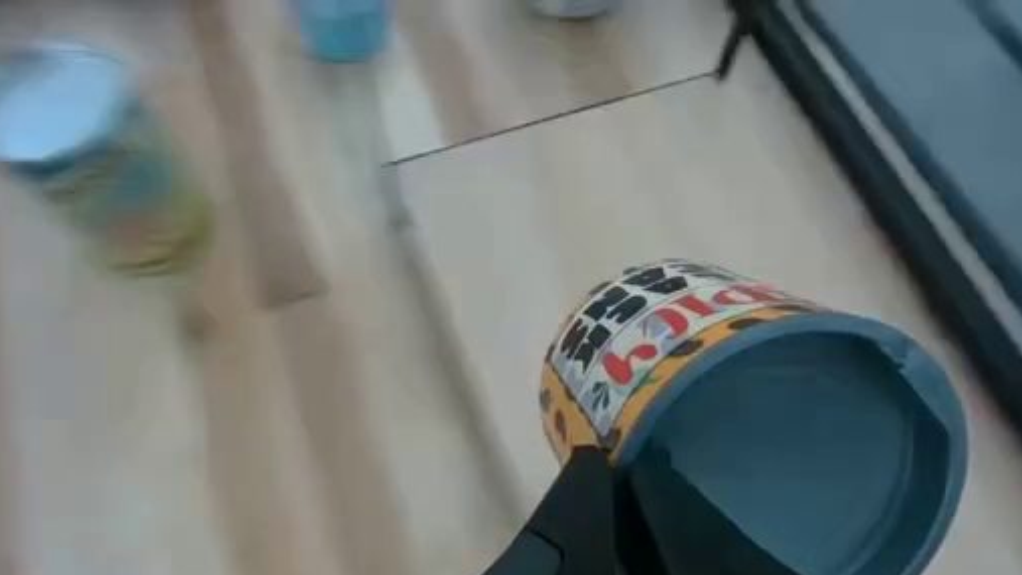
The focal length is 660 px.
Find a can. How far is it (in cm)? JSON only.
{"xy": [57, 122], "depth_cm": 27.7}
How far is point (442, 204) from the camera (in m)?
0.34
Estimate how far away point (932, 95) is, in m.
1.57
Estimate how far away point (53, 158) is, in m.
0.28
